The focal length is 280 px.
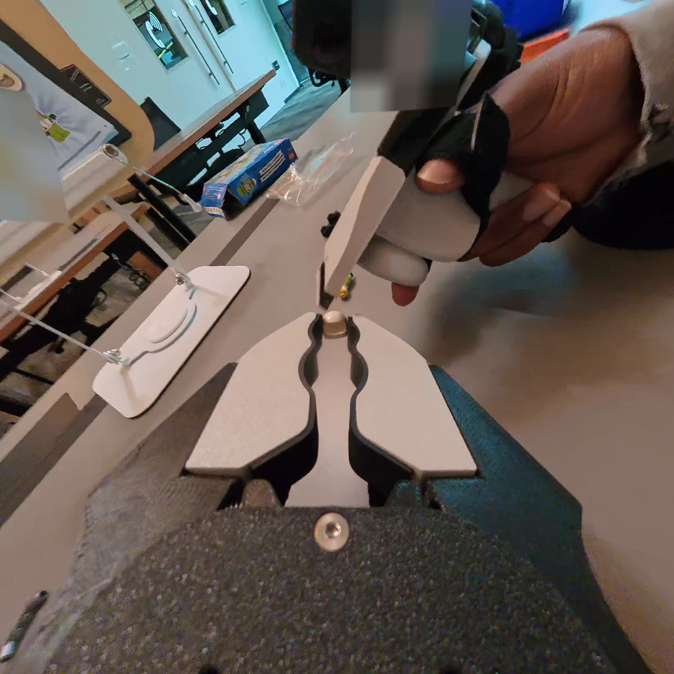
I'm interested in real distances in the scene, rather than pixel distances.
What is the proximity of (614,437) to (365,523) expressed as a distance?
0.474 feet

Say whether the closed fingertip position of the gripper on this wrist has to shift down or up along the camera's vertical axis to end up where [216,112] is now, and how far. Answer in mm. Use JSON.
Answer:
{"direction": "up", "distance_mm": 1322}

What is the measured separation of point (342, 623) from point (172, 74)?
226.12 inches

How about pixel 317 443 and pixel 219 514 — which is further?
pixel 317 443

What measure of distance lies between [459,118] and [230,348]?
26.7 cm

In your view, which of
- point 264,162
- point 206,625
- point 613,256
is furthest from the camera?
point 264,162

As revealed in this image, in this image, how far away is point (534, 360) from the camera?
0.532 ft

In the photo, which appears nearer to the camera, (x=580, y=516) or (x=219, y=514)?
(x=219, y=514)

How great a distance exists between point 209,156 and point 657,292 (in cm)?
213.7

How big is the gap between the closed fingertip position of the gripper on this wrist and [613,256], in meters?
0.183

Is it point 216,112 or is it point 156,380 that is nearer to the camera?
point 156,380

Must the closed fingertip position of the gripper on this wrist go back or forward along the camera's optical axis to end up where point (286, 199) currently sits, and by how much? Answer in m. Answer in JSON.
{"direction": "forward", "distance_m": 0.307}

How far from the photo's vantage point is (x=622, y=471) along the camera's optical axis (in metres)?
0.121

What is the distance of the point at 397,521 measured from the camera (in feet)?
0.166

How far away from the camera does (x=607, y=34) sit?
4.70 inches

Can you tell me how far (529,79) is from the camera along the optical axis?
121 millimetres

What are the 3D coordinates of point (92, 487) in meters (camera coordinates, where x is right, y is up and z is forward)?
(-0.229, -0.141, 0.265)

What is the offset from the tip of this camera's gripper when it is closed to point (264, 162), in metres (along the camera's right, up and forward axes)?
(-0.137, 0.326, 0.398)

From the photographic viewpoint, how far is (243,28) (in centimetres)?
447.4

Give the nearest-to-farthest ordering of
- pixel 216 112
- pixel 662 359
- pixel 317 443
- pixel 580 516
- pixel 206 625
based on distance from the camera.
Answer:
1. pixel 206 625
2. pixel 317 443
3. pixel 580 516
4. pixel 662 359
5. pixel 216 112

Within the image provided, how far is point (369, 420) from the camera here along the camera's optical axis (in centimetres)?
7.5

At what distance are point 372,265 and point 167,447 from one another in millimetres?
129

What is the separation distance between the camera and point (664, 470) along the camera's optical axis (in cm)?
11.6

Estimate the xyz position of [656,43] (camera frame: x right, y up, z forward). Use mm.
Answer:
(128, 118, 114)

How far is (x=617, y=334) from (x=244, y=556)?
0.200m

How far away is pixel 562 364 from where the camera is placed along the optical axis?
0.155 m

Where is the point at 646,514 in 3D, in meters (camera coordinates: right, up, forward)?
(0.122, -0.070, 0.111)
